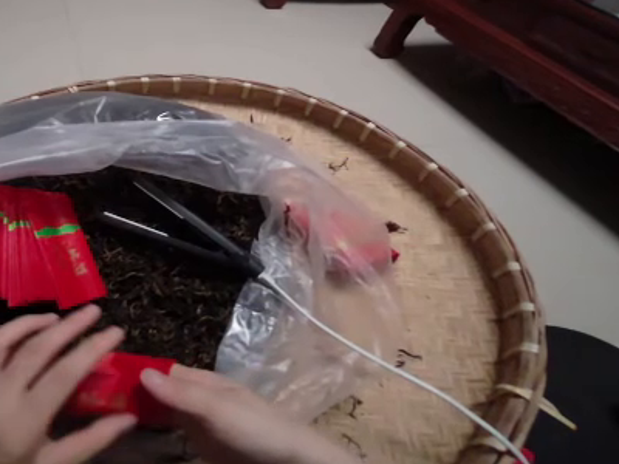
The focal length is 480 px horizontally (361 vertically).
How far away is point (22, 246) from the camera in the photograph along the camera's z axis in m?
0.378

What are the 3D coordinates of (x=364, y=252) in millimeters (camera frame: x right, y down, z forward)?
(47, 21, 492)

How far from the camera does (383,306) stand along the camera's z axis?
18.89 inches

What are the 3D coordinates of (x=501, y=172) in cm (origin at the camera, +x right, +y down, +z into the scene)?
(52.1, -23.4, 149.4)

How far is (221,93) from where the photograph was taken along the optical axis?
674 millimetres

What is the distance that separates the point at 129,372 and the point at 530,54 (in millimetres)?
1504

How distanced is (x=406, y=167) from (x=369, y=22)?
1.599 metres

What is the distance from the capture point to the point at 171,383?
32.3 centimetres

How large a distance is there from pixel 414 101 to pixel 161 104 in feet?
4.346

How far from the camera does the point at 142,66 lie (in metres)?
1.274

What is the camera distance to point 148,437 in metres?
0.389

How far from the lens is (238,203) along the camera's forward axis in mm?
474

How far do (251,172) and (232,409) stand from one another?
23.6 centimetres

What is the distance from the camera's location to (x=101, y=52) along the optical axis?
4.119 ft

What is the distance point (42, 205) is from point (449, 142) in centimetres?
134.2

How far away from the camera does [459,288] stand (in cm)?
62.2

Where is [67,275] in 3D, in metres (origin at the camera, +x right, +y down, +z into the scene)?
(-0.204, 0.052, 0.402)

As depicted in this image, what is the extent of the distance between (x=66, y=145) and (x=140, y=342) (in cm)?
23.6
